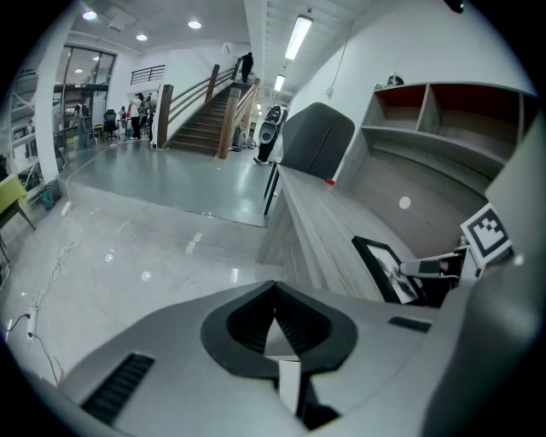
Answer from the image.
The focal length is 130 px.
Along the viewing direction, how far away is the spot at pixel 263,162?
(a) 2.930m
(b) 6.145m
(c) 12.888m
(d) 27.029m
(a)
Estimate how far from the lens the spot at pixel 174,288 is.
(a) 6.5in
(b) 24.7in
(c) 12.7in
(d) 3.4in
(b)
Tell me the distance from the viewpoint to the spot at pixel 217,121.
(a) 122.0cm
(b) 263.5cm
(b)
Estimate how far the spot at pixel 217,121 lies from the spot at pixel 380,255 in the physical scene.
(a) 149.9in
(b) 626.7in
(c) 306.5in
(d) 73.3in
(a)
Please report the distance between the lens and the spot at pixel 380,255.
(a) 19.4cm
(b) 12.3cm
(a)
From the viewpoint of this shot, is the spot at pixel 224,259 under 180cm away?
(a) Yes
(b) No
(a)
